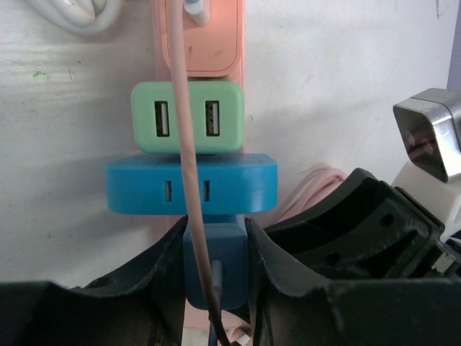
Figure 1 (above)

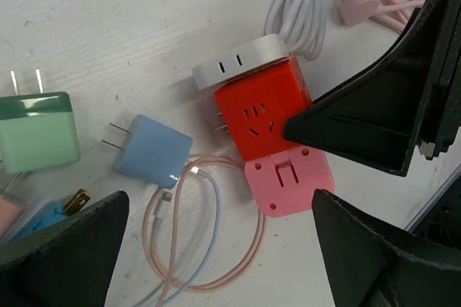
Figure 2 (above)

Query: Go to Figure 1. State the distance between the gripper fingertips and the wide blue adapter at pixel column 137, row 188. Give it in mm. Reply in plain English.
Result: About 53 mm.
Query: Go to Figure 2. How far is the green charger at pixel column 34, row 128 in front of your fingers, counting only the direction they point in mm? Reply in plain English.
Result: Close to 47 mm.
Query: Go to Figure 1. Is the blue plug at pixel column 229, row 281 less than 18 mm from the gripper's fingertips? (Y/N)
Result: N.
